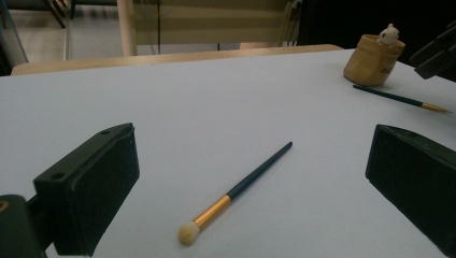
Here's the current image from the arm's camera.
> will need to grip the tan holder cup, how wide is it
7.3cm
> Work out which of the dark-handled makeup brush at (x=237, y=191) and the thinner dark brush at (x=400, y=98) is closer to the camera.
the dark-handled makeup brush
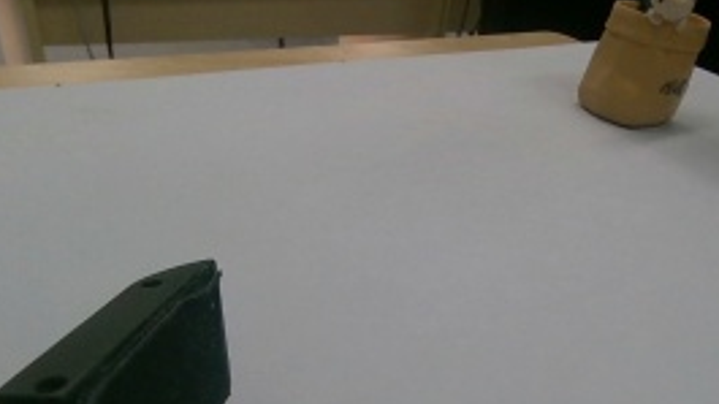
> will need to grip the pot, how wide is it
7.5cm
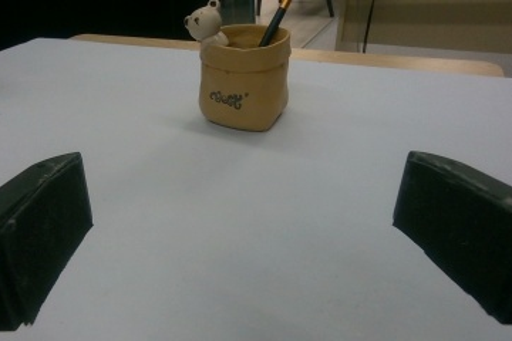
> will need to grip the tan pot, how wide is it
7.5cm
